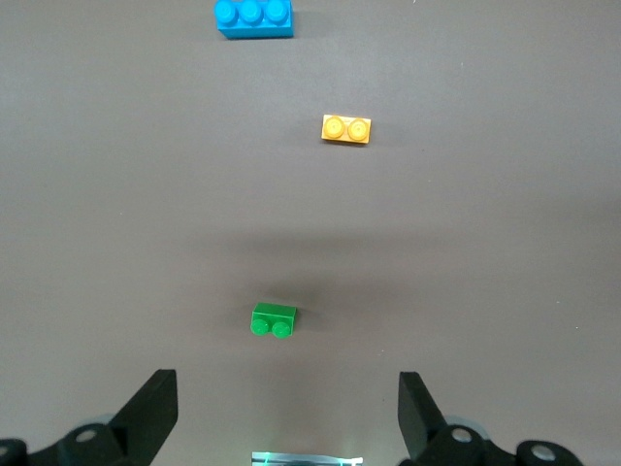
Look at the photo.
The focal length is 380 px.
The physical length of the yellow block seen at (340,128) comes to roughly 0.062 meters.
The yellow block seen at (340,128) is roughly 0.032 meters across.
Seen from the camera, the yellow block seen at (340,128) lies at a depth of 0.497 meters.
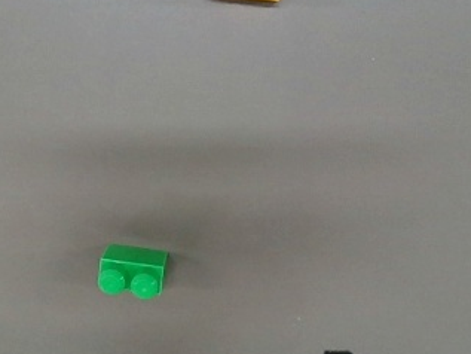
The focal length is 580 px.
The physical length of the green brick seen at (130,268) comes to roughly 0.064 meters.
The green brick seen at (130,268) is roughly 0.041 meters across.
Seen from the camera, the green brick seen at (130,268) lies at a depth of 0.558 meters.
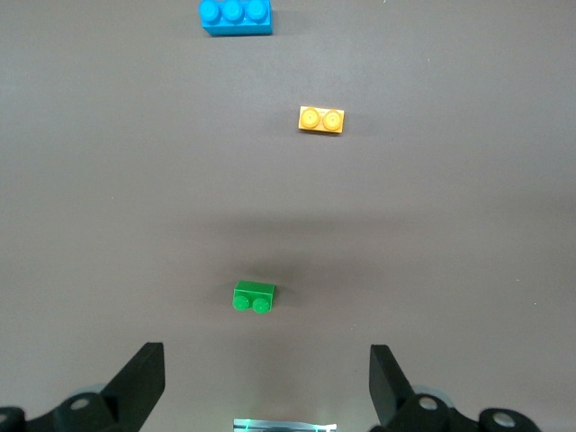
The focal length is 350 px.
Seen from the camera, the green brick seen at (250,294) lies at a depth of 0.559 meters.
